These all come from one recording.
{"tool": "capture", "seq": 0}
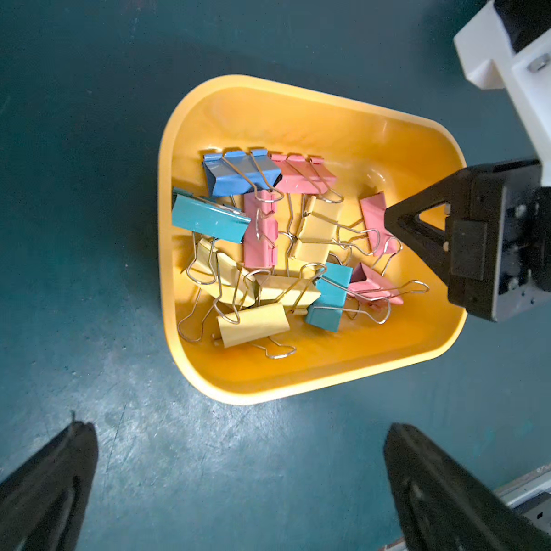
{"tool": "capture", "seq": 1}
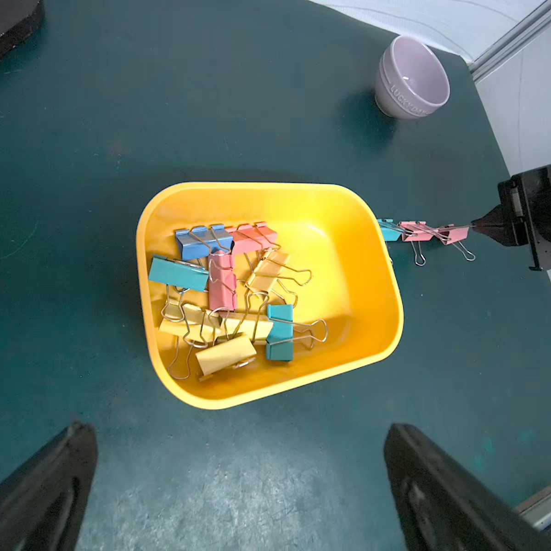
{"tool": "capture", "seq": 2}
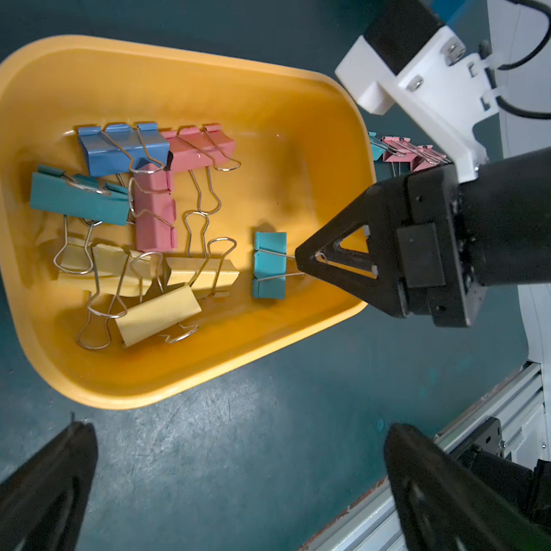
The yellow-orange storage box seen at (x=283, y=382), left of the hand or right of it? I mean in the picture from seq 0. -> right
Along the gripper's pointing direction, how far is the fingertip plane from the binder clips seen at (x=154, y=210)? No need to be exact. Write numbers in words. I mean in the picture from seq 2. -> thirteen centimetres
